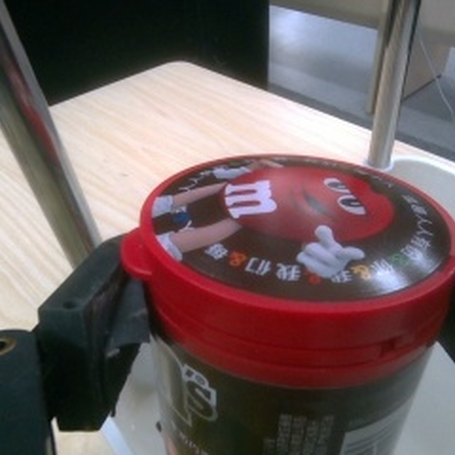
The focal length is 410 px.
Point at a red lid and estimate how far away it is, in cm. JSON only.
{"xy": [292, 253], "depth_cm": 7.0}
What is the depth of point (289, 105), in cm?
45.2
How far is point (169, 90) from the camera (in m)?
0.493
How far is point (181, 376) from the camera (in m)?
0.075
